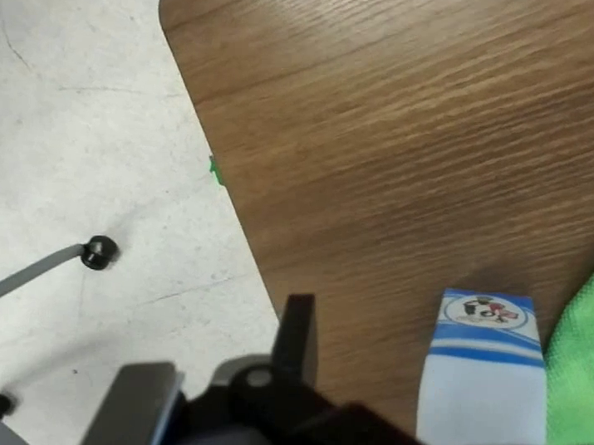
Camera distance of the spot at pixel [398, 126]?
255 mm
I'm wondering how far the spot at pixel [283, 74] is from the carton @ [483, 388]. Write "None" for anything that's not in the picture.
160 mm
